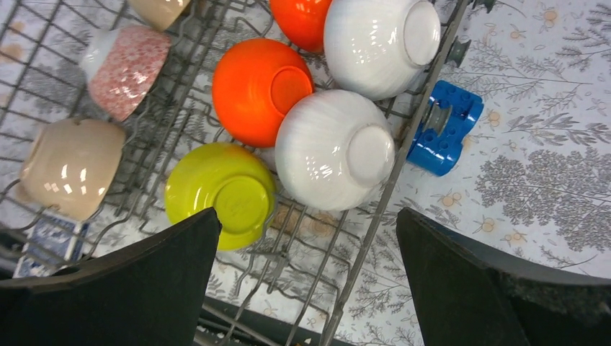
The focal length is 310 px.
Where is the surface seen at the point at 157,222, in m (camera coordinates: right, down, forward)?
(-0.186, 0.056, 0.381)

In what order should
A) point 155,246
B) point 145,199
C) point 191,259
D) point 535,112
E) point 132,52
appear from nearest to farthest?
point 155,246 → point 191,259 → point 132,52 → point 535,112 → point 145,199

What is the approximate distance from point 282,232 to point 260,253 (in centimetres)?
3.4

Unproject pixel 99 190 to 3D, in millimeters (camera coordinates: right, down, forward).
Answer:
(-210, 14, 310)

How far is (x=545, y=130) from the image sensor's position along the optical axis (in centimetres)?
33.0

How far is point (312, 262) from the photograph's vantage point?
0.348m

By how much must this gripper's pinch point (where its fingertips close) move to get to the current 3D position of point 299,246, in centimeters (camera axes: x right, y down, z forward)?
(-1.0, 6.0, 20.3)

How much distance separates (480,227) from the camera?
0.328 m

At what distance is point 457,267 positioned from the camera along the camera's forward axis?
0.287 feet

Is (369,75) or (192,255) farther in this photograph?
(369,75)

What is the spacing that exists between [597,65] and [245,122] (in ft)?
1.236

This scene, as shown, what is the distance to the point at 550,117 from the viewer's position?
0.331 m

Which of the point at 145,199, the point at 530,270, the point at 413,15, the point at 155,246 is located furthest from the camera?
the point at 145,199

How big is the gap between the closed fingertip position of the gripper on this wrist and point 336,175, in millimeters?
112

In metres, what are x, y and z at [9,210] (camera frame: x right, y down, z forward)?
(-0.402, 0.045, 0.413)

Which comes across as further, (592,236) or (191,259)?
(592,236)

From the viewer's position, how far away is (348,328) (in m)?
0.335

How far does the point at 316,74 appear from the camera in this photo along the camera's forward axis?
0.375 meters

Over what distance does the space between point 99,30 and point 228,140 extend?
0.567 ft

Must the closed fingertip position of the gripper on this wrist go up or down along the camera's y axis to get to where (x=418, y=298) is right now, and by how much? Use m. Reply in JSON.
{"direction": "down", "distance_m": 0.029}

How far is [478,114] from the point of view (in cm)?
31.5

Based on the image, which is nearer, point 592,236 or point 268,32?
point 592,236

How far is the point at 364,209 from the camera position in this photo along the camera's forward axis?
347 mm

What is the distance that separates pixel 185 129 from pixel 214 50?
0.356 ft

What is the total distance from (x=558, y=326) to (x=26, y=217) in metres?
0.547

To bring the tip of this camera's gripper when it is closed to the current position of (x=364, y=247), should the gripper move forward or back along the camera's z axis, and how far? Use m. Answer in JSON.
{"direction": "forward", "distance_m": 0.100}

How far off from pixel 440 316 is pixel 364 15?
24.0cm
